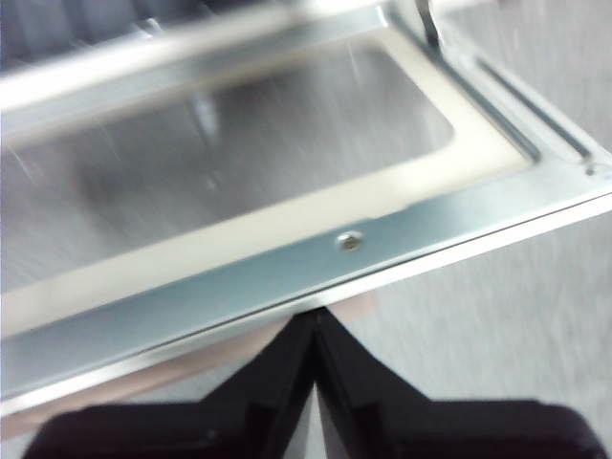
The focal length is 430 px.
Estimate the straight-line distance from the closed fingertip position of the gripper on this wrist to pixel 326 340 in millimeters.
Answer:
20

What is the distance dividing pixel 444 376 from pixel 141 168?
225 millimetres

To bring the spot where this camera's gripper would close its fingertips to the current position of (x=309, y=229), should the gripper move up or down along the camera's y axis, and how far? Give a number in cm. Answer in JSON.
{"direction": "up", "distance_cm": 3.0}

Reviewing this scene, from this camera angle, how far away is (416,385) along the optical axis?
0.276 meters

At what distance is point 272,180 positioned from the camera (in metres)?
0.257

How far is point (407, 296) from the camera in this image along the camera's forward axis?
275 mm

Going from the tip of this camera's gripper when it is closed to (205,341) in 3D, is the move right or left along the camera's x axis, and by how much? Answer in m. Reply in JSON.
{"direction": "left", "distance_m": 0.032}

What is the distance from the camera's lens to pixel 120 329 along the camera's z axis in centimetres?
13.0

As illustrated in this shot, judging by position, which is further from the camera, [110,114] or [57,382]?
[110,114]

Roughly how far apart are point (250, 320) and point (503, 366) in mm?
215

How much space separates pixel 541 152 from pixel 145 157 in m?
0.205

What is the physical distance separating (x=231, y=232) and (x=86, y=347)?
2.22 inches

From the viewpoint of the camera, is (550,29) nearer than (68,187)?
No

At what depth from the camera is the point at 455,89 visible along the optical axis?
0.195 meters

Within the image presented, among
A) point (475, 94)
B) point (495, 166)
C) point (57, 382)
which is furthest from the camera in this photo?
point (475, 94)

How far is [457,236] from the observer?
13.1cm

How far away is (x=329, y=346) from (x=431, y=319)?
19.1 centimetres

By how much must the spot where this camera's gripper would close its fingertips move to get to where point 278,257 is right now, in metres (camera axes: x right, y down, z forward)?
(-0.012, -0.021, 0.014)

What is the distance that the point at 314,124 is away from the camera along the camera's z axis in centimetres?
25.8

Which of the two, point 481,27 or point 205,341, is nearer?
point 205,341

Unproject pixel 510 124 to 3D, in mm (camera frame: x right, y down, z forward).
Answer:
(76, -41, 170)

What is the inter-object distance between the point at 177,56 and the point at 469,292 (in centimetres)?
22.7

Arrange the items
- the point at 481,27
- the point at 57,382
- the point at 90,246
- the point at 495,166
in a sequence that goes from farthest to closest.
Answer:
the point at 481,27 > the point at 90,246 > the point at 495,166 > the point at 57,382

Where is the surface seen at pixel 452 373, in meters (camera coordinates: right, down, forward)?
(0.088, 0.091, 0.277)

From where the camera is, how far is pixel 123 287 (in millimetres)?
144

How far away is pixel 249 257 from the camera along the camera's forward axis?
5.54 inches

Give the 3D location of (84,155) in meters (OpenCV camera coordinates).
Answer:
(-0.132, -0.043, 0.252)
